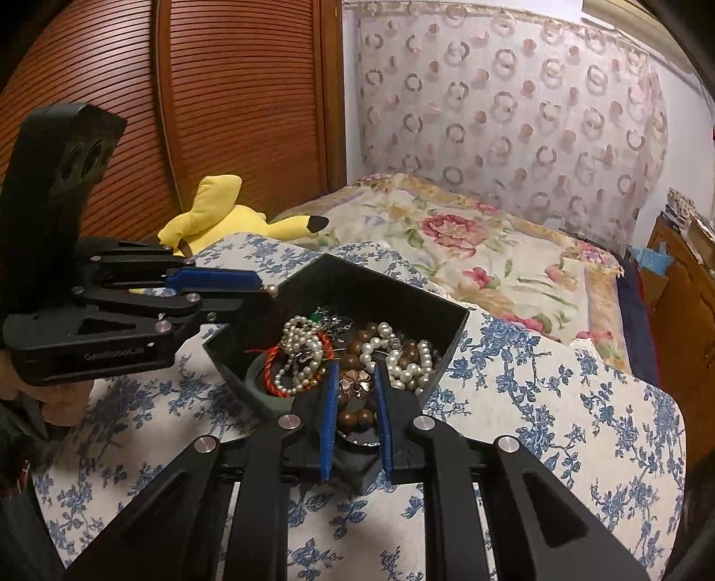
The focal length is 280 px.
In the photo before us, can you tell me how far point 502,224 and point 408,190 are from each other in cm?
45.7

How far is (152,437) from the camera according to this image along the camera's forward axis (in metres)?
0.155

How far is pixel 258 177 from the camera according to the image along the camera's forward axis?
36.46 inches

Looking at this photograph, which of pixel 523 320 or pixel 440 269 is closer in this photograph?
pixel 523 320

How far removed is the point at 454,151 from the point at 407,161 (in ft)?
1.246

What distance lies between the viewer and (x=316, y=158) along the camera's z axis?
3.751 feet

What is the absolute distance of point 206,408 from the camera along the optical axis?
0.181 meters

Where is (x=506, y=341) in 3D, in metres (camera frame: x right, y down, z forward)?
(0.135, 0.036, 0.219)

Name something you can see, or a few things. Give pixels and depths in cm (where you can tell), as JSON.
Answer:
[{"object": "yellow plush toy", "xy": [214, 214], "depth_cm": 55.7}, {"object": "slatted wooden door", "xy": [178, 111], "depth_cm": 53.4}, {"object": "red cord bracelet", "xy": [269, 362]}, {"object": "open black box", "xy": [357, 286], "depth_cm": 22.0}]

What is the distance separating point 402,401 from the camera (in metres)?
0.092

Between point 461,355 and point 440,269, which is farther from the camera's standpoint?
point 440,269

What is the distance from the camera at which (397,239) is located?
89.8cm

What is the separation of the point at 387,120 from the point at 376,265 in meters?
1.689

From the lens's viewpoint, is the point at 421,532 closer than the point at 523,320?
Yes

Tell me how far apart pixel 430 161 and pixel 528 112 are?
0.832m

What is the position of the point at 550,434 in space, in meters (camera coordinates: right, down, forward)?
(0.145, 0.099, 0.149)

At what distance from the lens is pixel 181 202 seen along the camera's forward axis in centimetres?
69.1

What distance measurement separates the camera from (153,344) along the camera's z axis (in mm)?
82
